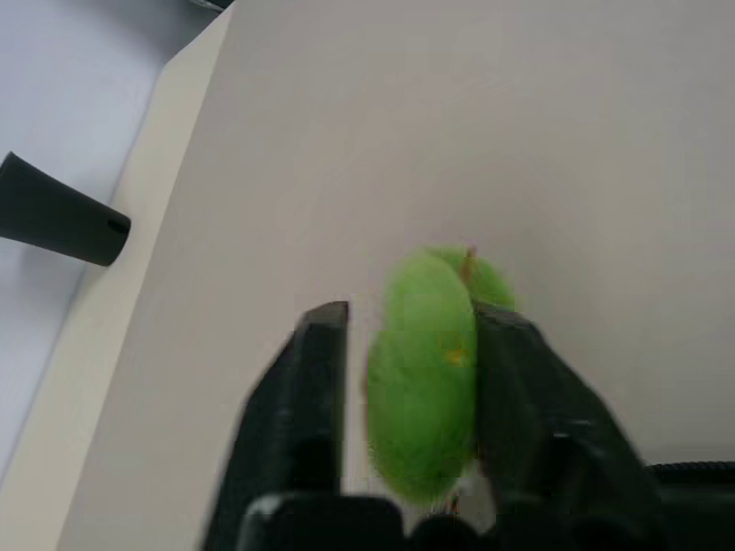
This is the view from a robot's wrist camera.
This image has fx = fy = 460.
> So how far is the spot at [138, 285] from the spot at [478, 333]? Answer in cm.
About 43.4 centimetres apart.
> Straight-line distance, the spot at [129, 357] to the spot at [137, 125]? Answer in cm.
46.7 centimetres or so.
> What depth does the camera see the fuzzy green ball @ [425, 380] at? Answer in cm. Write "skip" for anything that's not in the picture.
8.4 centimetres from the camera.
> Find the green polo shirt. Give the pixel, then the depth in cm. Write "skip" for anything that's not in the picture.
skip
